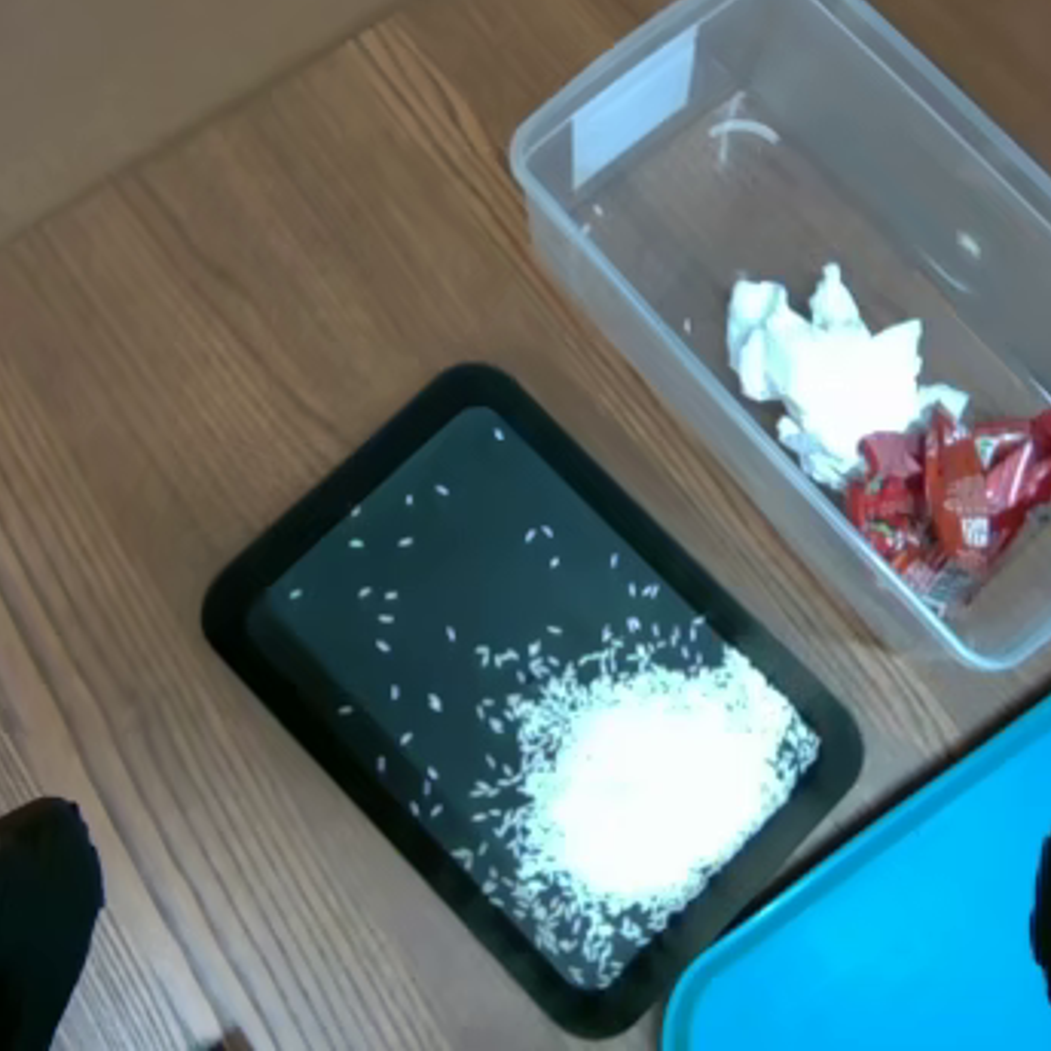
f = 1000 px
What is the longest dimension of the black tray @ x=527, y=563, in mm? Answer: 287 millimeters
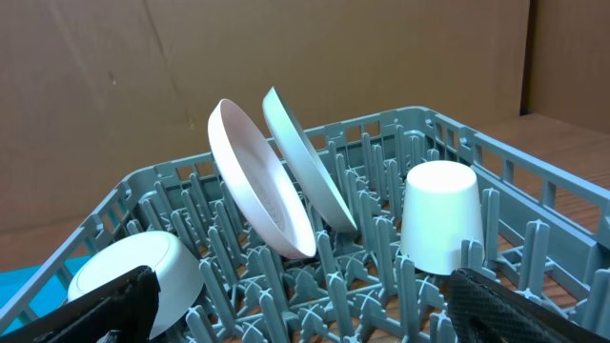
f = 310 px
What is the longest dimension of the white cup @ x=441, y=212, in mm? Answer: 101 millimeters
